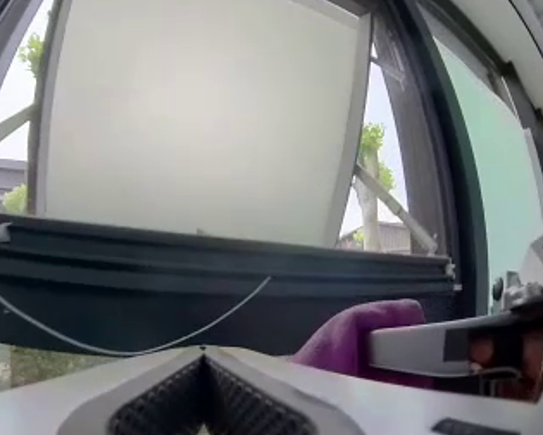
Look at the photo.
From the viewpoint of this photo, the spot at pixel (74, 87) is 418 millimeters away.
From the viewpoint of this photo, the spot at pixel (359, 44) is 694 millimeters away.
From the viewpoint of this photo, the spot at pixel (295, 12) is 606 millimeters away.
From the viewpoint of this photo, the spot at pixel (130, 228) is 208 millimeters away.
From the viewpoint of this photo, the spot at pixel (121, 80) is 460 millimeters away.
From the viewpoint of this photo, the spot at pixel (337, 125) is 714 millimeters away.
The range from the camera to the spot at pixel (205, 334) is 236 millimeters.
